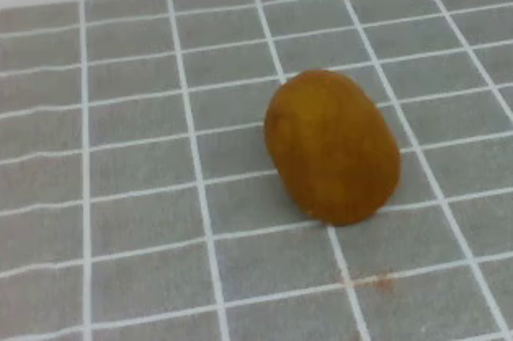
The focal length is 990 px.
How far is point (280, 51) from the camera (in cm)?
52.7
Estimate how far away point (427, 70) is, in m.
0.516
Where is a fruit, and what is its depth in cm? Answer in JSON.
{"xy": [332, 146], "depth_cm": 39.9}
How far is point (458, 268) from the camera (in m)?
0.400
